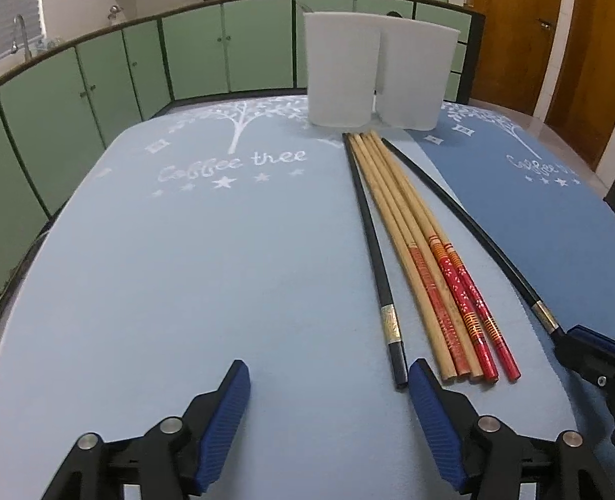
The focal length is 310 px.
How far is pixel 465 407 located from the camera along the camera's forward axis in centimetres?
7.5

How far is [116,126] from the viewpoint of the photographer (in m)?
1.395

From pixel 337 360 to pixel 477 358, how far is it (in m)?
0.066

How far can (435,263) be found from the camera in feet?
0.528

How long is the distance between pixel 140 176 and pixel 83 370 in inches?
7.40

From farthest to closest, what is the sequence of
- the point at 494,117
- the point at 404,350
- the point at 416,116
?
the point at 494,117
the point at 416,116
the point at 404,350

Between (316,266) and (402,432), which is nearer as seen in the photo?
(402,432)

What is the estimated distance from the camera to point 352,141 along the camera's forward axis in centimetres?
26.7

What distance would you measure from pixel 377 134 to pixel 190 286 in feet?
0.751

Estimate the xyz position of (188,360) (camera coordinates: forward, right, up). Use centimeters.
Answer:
(12.9, -5.6, -5.0)

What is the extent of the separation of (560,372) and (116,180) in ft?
1.229

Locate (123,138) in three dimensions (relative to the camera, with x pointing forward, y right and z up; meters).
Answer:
(0.330, -0.241, 0.151)

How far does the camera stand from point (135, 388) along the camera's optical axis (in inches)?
4.65

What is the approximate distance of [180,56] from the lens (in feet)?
5.667

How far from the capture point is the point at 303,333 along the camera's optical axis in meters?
0.139

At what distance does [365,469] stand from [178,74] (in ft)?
7.962

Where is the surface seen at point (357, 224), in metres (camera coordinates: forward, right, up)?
(0.190, 0.031, 0.016)

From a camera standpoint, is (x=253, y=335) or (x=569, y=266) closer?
(x=253, y=335)

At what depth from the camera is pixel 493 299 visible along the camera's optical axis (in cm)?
14.7

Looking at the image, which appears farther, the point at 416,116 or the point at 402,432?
the point at 416,116

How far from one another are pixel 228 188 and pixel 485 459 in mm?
223

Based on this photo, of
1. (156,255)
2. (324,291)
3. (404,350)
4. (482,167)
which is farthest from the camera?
(482,167)

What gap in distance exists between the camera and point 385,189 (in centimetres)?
21.0
